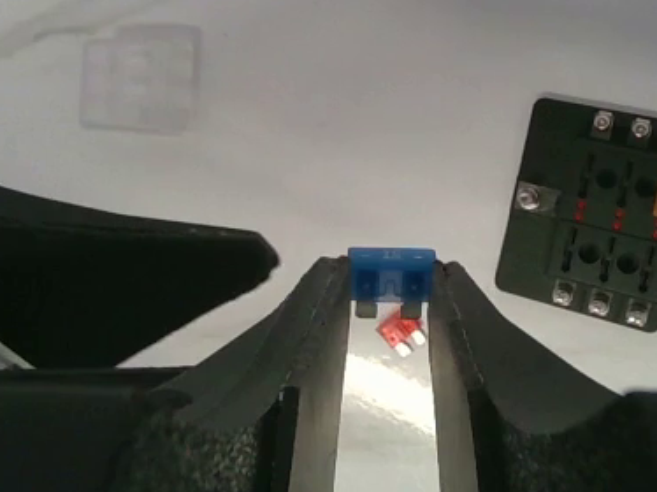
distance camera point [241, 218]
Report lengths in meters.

0.366

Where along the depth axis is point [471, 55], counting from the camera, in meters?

0.297

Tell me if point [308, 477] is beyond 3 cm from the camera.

yes

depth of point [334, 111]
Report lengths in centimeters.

33.3

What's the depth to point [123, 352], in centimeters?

19.9

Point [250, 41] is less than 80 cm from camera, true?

yes

